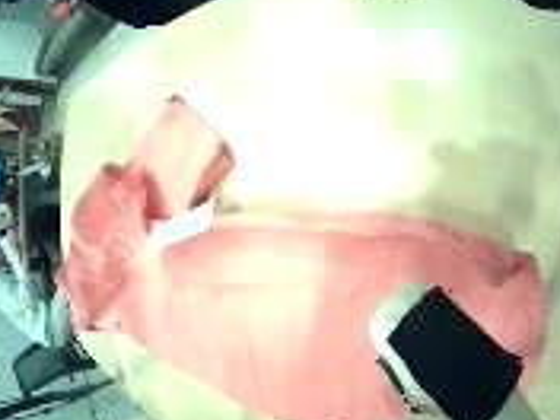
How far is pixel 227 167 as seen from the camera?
0.24 metres

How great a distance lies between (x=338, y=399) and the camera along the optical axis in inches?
6.69

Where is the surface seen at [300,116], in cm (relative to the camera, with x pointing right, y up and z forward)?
(1.9, 8.6, 21.5)

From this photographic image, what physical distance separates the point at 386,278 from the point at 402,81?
15.7cm

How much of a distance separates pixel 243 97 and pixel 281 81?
1.75 inches

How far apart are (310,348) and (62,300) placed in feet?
5.14

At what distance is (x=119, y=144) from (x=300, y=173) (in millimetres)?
334

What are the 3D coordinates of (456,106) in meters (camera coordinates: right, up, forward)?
(0.136, 0.085, 0.157)

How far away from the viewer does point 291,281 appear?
0.20 m

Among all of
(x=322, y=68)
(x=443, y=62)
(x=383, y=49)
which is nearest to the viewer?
(x=443, y=62)

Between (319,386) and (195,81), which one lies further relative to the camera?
(195,81)

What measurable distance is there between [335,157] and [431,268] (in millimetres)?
114

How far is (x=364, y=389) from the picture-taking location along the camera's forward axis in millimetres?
163

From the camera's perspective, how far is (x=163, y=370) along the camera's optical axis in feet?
1.04

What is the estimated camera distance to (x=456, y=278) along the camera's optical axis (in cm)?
13.8

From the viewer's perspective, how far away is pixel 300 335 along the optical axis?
193mm

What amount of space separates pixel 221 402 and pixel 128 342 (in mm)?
242

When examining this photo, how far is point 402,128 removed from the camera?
177 millimetres

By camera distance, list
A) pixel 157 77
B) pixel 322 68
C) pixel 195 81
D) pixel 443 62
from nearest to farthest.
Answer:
pixel 443 62, pixel 322 68, pixel 195 81, pixel 157 77

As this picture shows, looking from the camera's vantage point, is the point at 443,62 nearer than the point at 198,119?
Yes

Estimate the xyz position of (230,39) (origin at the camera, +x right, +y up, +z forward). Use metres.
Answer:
(-0.054, 0.204, 0.253)

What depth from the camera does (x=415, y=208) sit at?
172 millimetres
